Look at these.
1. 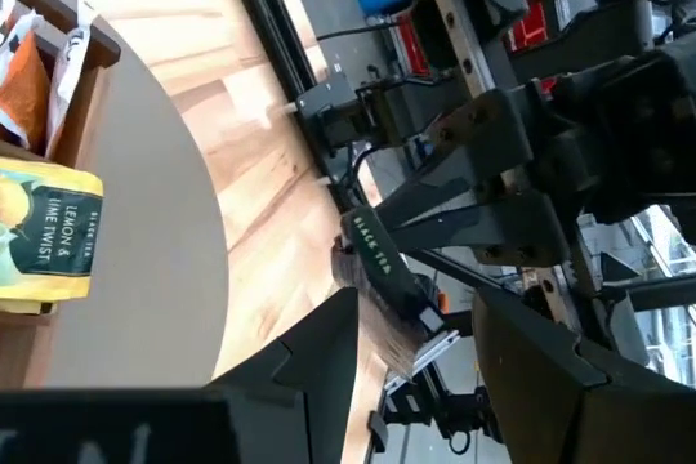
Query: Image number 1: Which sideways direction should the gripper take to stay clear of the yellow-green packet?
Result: right
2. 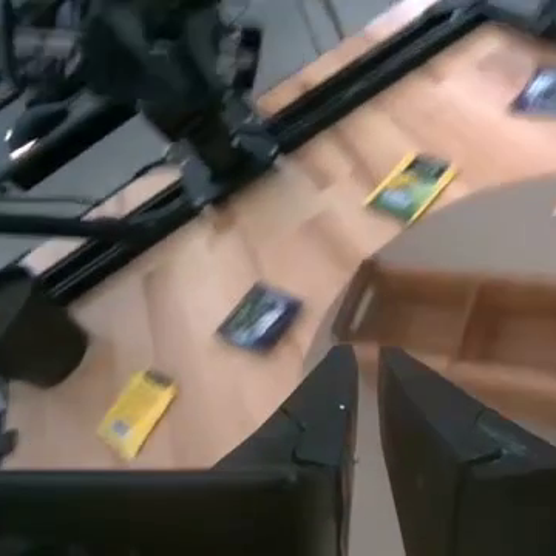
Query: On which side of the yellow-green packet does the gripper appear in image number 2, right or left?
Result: right
